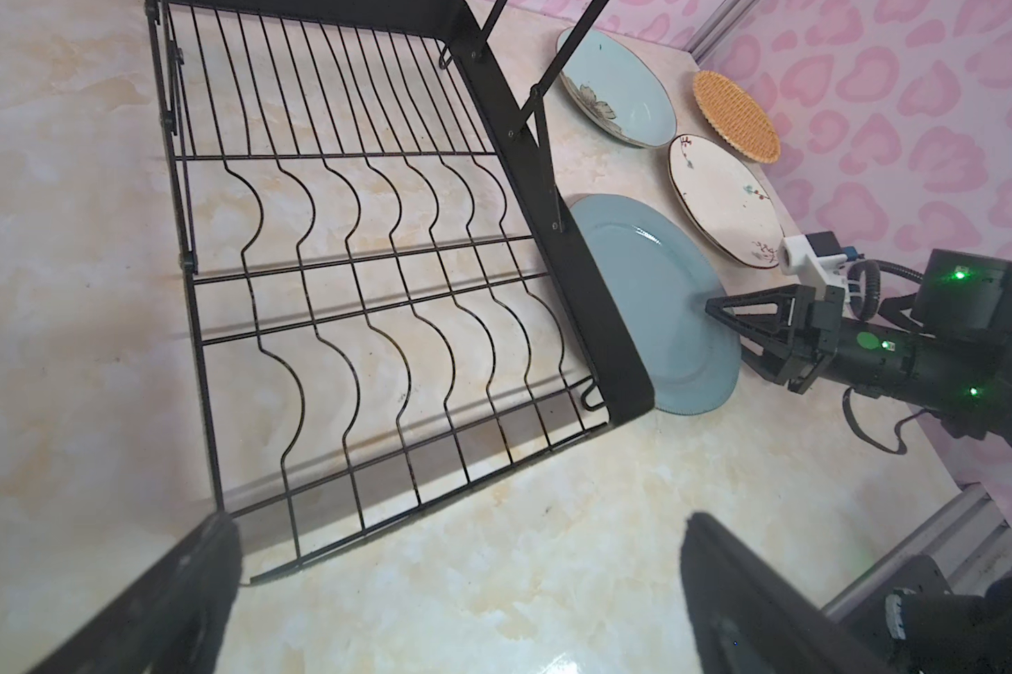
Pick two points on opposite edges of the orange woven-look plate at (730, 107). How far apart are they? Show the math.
Real size ≈ 17.9 cm
Opposite edges: (695, 76), (778, 158)
Size in pixels = sqrt((778 - 695)^2 + (158 - 76)^2) = 117 px
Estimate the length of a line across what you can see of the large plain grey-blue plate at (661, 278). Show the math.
Real size ≈ 22.8 cm
Opposite edges: (624, 197), (716, 407)
Size in pixels = sqrt((716 - 624)^2 + (407 - 197)^2) = 229 px
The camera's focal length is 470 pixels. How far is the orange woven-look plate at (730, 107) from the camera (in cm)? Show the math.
Depth = focal length * real size / size in pixels = 470 * 17.9 / 117 = 71.9 cm
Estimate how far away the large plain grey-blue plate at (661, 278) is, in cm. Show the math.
Depth = focal length * real size / size in pixels = 470 * 22.8 / 229 = 46.8 cm
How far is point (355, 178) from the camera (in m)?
0.391
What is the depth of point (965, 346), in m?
0.372
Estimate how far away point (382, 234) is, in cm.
37.7
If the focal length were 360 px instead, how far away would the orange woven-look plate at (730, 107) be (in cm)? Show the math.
Depth = focal length * real size / size in pixels = 360 * 17.9 / 117 = 55.1 cm
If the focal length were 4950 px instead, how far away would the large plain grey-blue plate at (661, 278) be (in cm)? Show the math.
Depth = focal length * real size / size in pixels = 4950 * 22.8 / 229 = 492.8 cm
